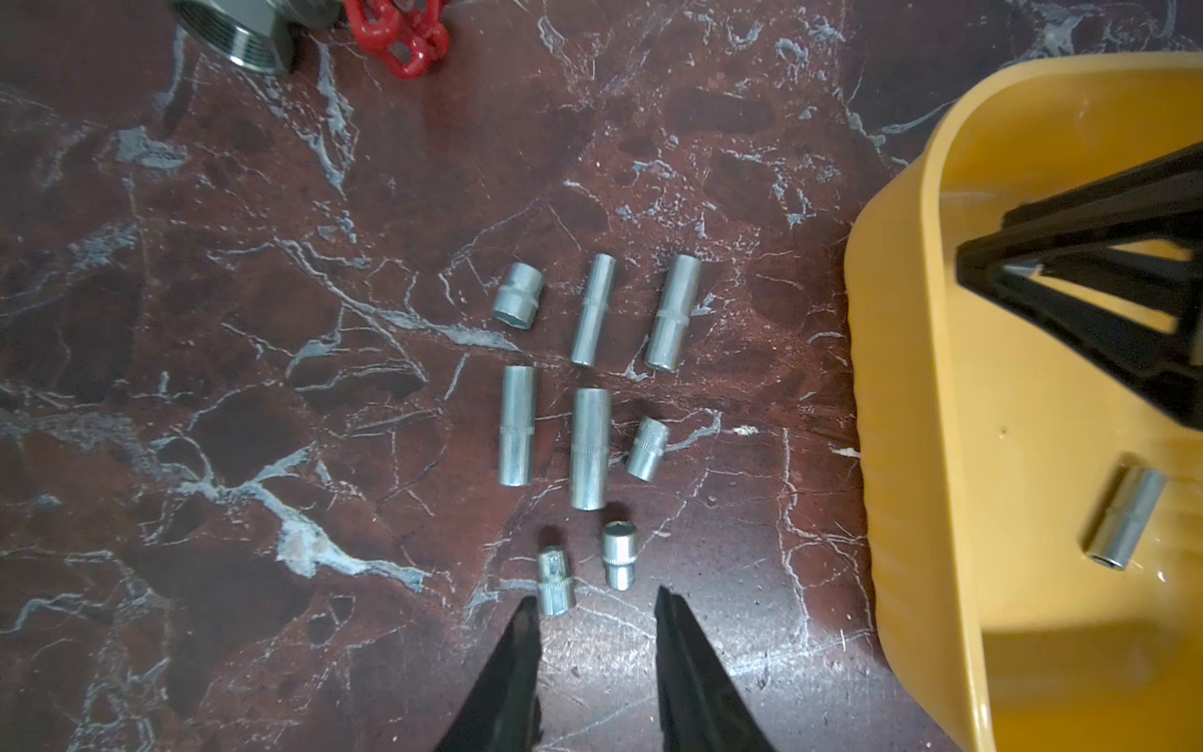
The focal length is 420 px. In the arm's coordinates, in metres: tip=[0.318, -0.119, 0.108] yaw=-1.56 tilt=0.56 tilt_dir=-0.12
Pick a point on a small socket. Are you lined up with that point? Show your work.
Small socket: at (620, 536)
Spot straight below the gripper: (584, 513)
Gap right in the image ≈ 0.014 m
Gap up in the image ≈ -0.006 m
Image right, in the arm's axes = (cos(yaw), sin(yaw)) = (cos(-1.56), sin(-1.56)) = (0.011, -1.000)
Image up, in the arm's axes = (-sin(yaw), cos(yaw)) = (1.000, 0.011)
Move = gap right · image right + gap up · image up = 0.014 · (0.011, -1.000) + (-0.006) · (1.000, 0.011) = (-0.006, -0.014) m
Target = tip + move = (0.318, -0.119) + (-0.006, -0.014) = (0.312, -0.133) m
Distance to move = √((-0.006)² + (-0.014)²) = 0.015 m
Lined up (within 0.02 m)? 0.015 < 0.02, so yes
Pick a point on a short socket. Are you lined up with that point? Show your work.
Short socket: at (515, 304)
Spot straight below the gripper: (584, 513)
Gap right in the image ≈ -0.030 m
Gap up in the image ≈ 0.085 m
Image right, in the arm's axes = (cos(yaw), sin(yaw)) = (cos(-1.56), sin(-1.56)) = (0.011, -1.000)
Image up, in the arm's axes = (-sin(yaw), cos(yaw)) = (1.000, 0.011)
Move = gap right · image right + gap up · image up = -0.030 · (0.011, -1.000) + 0.085 · (1.000, 0.011) = (0.085, 0.031) m
Target = tip + move = (0.318, -0.119) + (0.085, 0.031) = (0.403, -0.088) m
Distance to move = √(0.085² + 0.031²) = 0.090 m
Lined up (within 0.02 m)? 0.090 ≥ 0.02, so no
